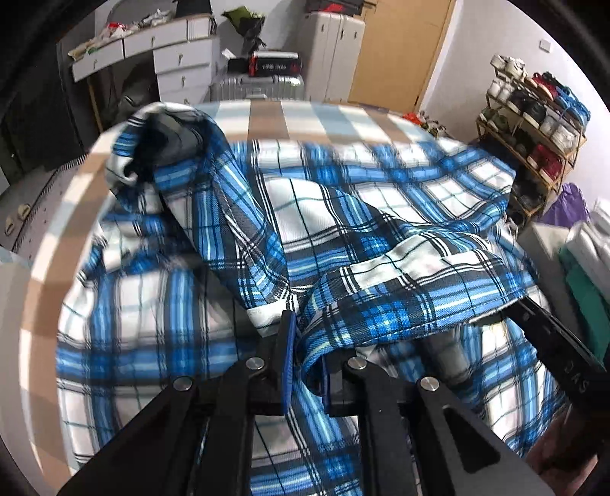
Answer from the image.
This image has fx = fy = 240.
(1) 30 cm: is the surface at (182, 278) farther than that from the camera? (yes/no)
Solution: no
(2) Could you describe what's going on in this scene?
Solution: A black two-fingered gripper is reaching over a blue, white and black plaid cloth that lies loosely on a striped cover. Behind it are a white desk with drawers, some luggage and a wooden door. A rack filled with shoes stands on the right.
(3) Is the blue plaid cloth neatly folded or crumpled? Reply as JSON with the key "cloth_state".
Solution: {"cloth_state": "crumpled"}
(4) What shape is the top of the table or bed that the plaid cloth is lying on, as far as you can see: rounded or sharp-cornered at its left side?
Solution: Rounded at the left
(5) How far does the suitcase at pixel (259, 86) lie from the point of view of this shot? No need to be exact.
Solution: 86 cm
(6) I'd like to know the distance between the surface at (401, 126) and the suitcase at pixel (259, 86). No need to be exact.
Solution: 79 cm
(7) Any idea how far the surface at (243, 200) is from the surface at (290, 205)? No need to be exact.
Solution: 4 cm
